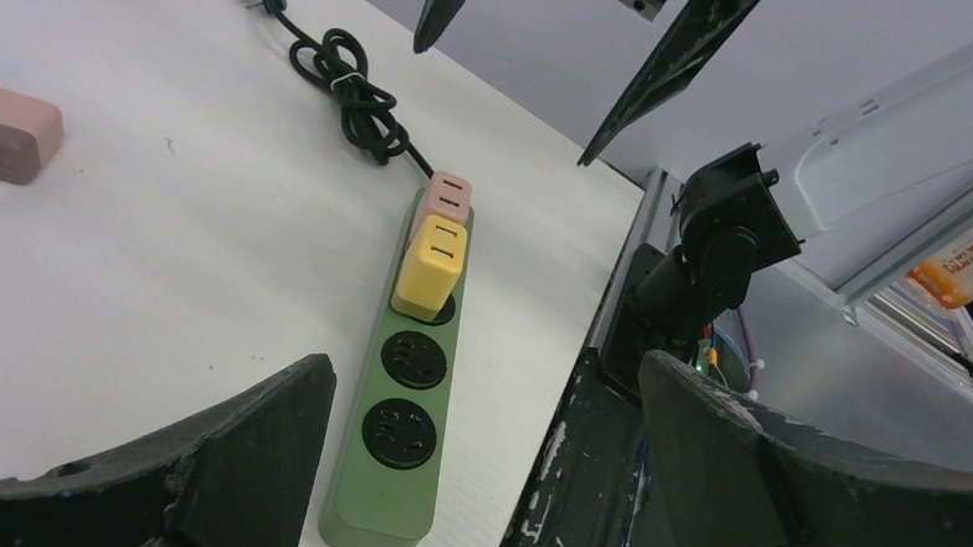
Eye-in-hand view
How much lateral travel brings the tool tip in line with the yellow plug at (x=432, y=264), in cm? For the yellow plug at (x=432, y=264): 2.8 centimetres left.
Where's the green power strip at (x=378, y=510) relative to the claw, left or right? That's left.
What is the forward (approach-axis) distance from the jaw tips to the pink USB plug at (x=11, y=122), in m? That'd be 0.164 metres.
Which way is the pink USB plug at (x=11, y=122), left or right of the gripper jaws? The answer is left.
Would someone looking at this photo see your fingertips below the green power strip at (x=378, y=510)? No.
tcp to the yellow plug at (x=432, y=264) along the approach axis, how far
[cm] 10.6 centimetres in the pointing direction.
